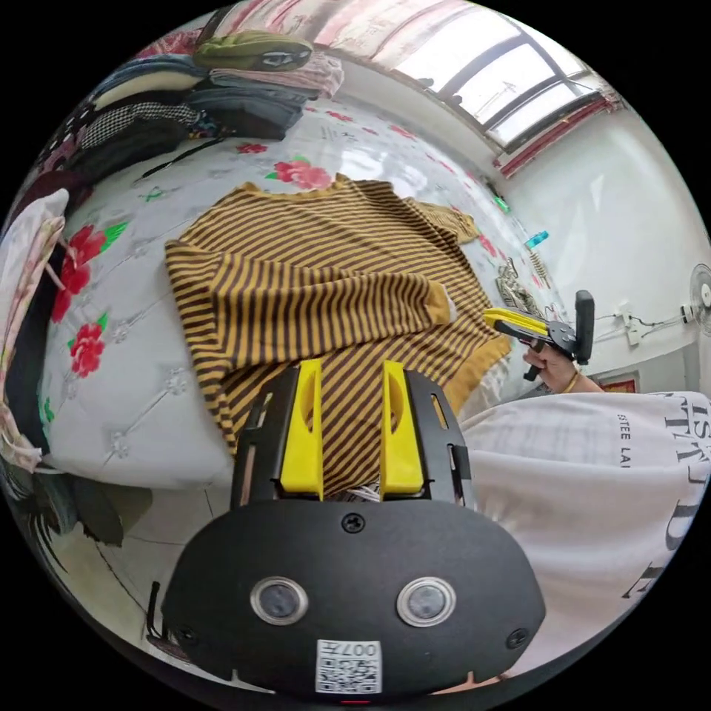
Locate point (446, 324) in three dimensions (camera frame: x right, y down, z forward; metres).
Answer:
(0.216, -0.092, 0.486)

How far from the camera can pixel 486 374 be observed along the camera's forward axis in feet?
1.784

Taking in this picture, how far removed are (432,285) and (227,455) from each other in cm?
53.0

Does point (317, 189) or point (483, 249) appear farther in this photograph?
point (483, 249)

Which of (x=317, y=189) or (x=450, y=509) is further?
(x=317, y=189)

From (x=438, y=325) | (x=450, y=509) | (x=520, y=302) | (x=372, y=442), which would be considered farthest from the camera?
(x=520, y=302)

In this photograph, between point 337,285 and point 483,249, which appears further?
point 483,249

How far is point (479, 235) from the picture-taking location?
2.881 feet

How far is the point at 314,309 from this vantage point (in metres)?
0.345

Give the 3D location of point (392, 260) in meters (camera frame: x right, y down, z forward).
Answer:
(0.080, -0.246, 0.471)

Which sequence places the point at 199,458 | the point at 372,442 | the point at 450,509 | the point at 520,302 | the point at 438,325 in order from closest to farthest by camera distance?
the point at 450,509 → the point at 199,458 → the point at 372,442 → the point at 438,325 → the point at 520,302

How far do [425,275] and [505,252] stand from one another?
1029mm

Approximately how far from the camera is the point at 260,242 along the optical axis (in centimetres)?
33.7

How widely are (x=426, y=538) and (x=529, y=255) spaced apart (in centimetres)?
253.2

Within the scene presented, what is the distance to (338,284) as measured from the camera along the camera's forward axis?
36.6 cm

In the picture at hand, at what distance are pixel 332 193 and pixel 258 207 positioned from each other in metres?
0.212

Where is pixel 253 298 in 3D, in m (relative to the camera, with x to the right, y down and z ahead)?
(-0.167, -0.098, 0.296)

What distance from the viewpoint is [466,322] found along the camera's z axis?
54.7cm

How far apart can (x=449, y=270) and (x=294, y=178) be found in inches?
21.22

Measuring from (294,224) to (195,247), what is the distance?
0.688 ft

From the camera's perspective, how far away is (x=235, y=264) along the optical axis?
0.295 m

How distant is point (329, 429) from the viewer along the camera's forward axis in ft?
1.033

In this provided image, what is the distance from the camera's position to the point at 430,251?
55.9 cm
